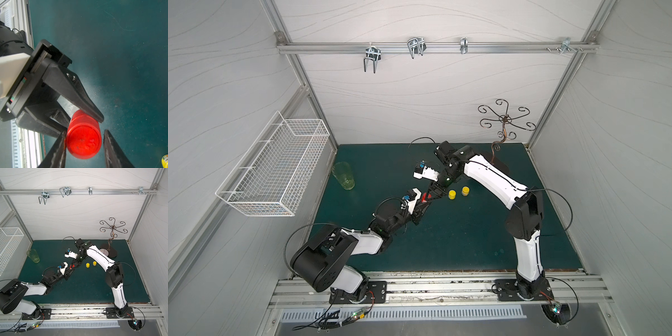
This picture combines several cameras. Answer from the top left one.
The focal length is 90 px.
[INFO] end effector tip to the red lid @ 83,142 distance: 1.4 cm
